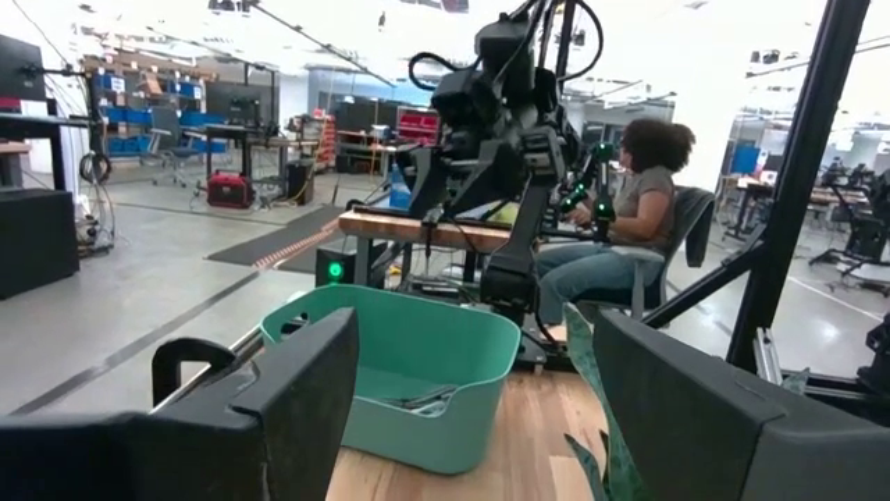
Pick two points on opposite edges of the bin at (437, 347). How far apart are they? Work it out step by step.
Physical span ~ 20.5 cm
Opposite edges: (356, 449), (401, 295)
Span in pixels = sqrt((401 - 356)**2 + (449 - 295)**2) = 160 px
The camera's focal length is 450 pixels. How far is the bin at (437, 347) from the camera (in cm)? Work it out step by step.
Depth = focal length * physical span / span in pixels = 450 * 20.5 / 160 = 57.7 cm
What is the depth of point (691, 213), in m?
1.834
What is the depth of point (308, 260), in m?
3.893
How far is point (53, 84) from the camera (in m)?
3.550
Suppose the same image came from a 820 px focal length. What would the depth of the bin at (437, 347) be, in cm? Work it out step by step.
Depth = focal length * physical span / span in pixels = 820 * 20.5 / 160 = 105.1 cm
